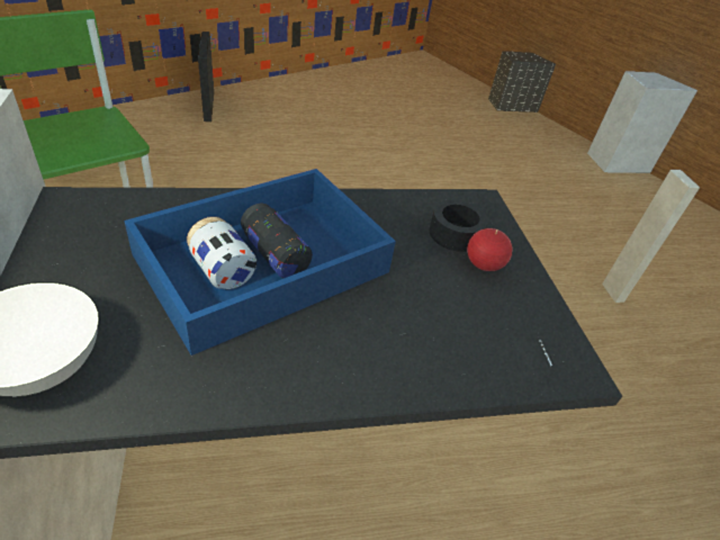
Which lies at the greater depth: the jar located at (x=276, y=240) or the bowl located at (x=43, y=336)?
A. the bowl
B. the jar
B
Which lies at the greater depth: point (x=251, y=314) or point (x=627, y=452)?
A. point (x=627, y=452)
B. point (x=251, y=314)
A
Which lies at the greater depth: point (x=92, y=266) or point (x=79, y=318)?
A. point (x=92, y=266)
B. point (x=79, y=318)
A
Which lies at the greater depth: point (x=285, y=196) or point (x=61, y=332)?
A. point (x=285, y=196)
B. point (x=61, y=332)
A
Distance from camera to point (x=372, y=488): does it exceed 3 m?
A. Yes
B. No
B
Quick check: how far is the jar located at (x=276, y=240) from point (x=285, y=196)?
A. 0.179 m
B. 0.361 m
A
